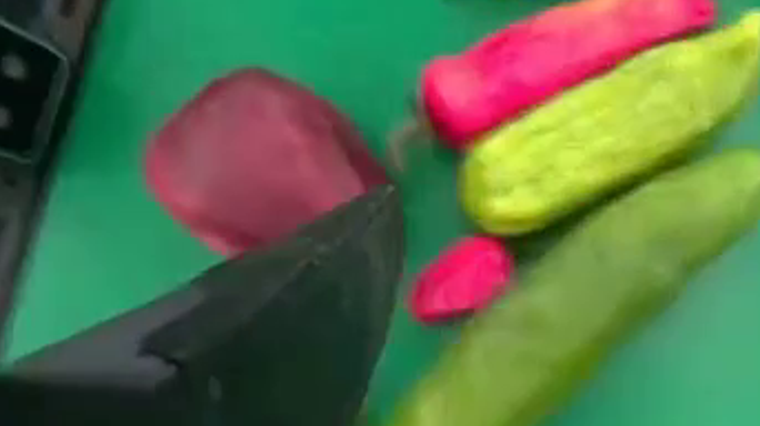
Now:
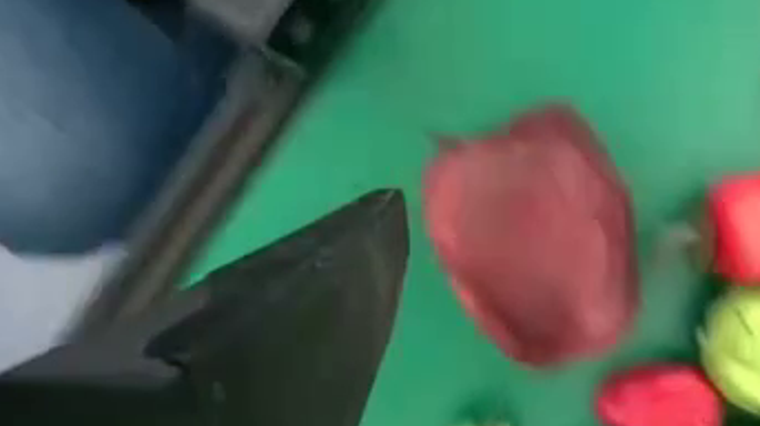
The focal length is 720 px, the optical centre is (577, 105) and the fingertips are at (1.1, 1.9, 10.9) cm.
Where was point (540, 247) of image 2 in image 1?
[267, 176]
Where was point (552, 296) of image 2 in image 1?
[294, 208]
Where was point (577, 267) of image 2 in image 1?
[308, 178]
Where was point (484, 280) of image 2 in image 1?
[223, 219]
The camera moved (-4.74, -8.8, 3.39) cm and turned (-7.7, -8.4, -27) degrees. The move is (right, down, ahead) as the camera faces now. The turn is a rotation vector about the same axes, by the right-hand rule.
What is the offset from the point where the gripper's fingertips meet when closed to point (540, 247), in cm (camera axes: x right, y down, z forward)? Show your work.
Match in image 1: (267, 176)
Lens distortion: small
Corrected for the turn = (267, 176) rotated by (7.7, 8.4, 27) degrees = (404, -37)
Disparity in y = -37 - 247 = -284 px
Pixels from centre = -37 - 105 = -142 px
Depth = (focal length * move down - pixels from centre * move ahead) / disparity = (720 * (-8.8) - (-142) * 3.39) / (-284) = (-6336 - (-481.38)) / (-284) = -5854.62 / (-284) = 20.6 cm
Right of the camera = (x - centre x) * depth / focal length = (540 - 577) * 20.6 / 720 = -1.1 cm
Down from the camera = (y - centre y) * depth / focal length = (247 - 105) * 20.6 / 720 = 4.1 cm
Offset = (right, down, depth) - fingertips = (-1.1, 4.1, 20.6) - (1.1, 1.9, 10.9) = (-2.2, 2.2, 9.7) cm
Between the fingers? no
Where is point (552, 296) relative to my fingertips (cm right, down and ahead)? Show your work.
Match in image 1: (294, 208)
Lens distortion: small
Corrected for the turn = (294, 208) rotated by (7.7, 8.4, 27) degrees = (413, 2)
Disparity in y = 2 - 296 = -294 px
Pixels from centre = 2 - 105 = -103 px
Depth = (focal length * move down - pixels from centre * move ahead) / disparity = (720 * (-8.8) - (-103) * 3.39) / (-294) = (-6336 - (-349.17)) / (-294) = -5986.83 / (-294) = 20.4 cm
Right of the camera = (x - centre x) * depth / focal length = (552 - 577) * 20.4 / 720 = -0.7 cm
Down from the camera = (y - centre y) * depth / focal length = (296 - 105) * 20.4 / 720 = 5.4 cm
Offset = (right, down, depth) - fingertips = (-0.7, 5.4, 20.4) - (1.1, 1.9, 10.9) = (-1.8, 3.5, 9.5) cm
Between the fingers? no
